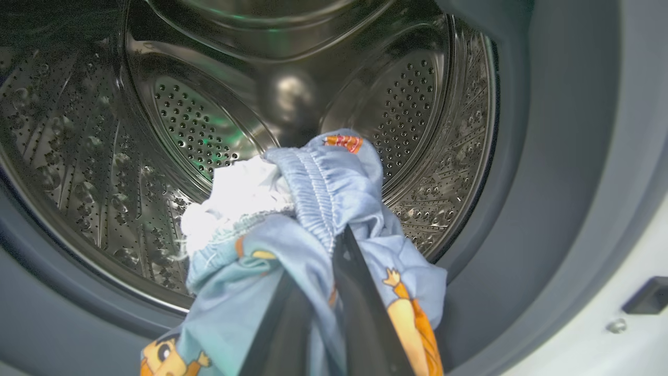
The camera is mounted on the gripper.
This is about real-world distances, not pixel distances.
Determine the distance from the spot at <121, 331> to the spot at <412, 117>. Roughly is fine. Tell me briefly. Straight line: 46 centimetres.
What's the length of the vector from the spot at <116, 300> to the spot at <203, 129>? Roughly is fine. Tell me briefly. approx 30 centimetres
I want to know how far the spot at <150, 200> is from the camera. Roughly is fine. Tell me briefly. Roughly 37 centimetres from the viewpoint.
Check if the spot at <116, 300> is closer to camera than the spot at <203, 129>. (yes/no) yes
